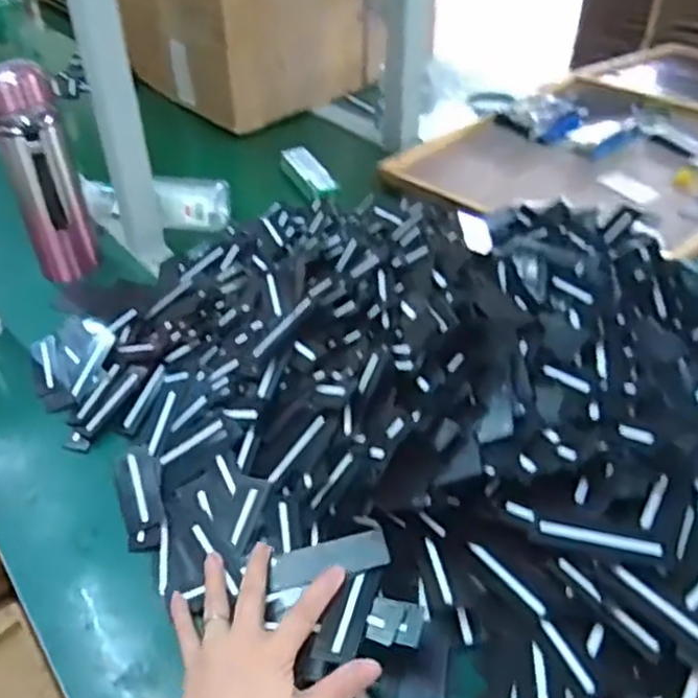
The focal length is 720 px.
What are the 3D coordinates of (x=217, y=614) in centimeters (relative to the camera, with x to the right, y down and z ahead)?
(-9.5, 19.3, 50.4)

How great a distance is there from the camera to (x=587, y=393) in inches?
23.67

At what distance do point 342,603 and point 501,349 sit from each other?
10.21 inches

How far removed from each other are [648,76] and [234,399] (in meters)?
2.161

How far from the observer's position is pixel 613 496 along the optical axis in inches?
22.09

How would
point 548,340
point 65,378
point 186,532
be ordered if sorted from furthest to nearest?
1. point 65,378
2. point 548,340
3. point 186,532

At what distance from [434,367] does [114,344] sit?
0.356 meters

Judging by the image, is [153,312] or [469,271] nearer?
[469,271]

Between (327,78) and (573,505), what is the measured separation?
93.2 centimetres

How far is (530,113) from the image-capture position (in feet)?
3.721

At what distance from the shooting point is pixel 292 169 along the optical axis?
1047mm

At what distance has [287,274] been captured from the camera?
2.539ft

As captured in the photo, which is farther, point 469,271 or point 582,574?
point 469,271

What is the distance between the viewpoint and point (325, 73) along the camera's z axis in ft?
4.116

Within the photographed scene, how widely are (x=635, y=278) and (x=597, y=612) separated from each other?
1.051 feet

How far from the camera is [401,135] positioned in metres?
1.109

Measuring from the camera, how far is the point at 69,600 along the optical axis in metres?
0.549

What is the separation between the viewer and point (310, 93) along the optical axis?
1253 millimetres

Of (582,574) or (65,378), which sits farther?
(65,378)

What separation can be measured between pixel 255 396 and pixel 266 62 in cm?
68.7

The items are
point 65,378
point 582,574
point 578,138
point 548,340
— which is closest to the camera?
point 582,574

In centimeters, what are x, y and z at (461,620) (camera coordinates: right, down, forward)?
(7.9, 19.6, 52.4)

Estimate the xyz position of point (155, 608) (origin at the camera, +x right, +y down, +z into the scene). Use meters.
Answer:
(-0.152, 0.204, 0.539)
